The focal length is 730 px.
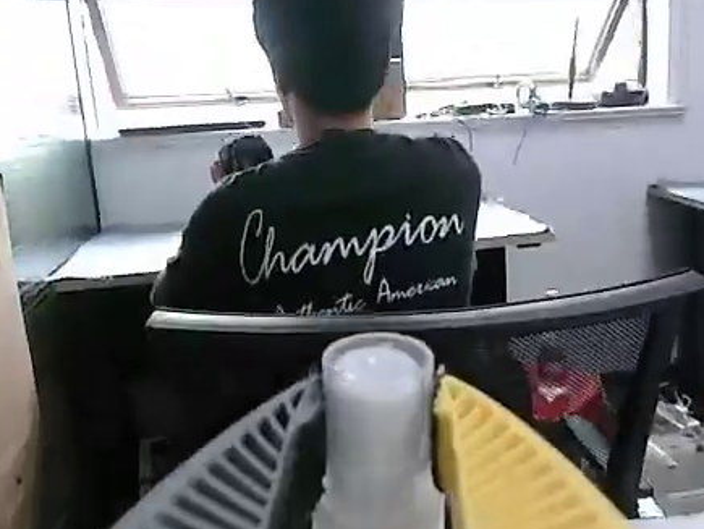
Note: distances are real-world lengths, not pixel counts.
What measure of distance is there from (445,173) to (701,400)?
157.7 centimetres

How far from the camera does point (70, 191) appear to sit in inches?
77.22

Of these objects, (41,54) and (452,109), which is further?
(452,109)

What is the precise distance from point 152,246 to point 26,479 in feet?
2.353

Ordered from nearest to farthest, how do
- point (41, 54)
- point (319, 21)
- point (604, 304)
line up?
point (604, 304) → point (319, 21) → point (41, 54)

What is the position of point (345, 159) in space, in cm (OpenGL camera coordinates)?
(-0.8, 13.5, -93.6)

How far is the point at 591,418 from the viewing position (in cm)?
66.8

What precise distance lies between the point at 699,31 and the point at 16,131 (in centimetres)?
185.1

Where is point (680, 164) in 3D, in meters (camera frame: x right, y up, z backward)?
(1.009, 0.308, -2.182)

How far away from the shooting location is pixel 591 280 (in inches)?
89.35

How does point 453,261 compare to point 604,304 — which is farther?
point 453,261

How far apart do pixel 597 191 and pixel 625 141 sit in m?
0.171

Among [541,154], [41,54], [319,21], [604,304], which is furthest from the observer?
[541,154]

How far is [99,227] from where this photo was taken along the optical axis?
2208 mm

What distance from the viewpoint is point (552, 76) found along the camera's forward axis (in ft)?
7.241

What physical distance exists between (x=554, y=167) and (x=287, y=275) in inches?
58.32

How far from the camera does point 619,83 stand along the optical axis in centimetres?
219.0

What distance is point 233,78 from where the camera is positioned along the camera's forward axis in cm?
214.9

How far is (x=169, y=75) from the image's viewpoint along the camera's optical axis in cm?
214.6

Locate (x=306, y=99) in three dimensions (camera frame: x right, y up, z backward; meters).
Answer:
(-0.058, 0.211, -0.934)

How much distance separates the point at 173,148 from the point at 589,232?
128.3 centimetres

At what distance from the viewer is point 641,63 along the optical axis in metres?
2.187
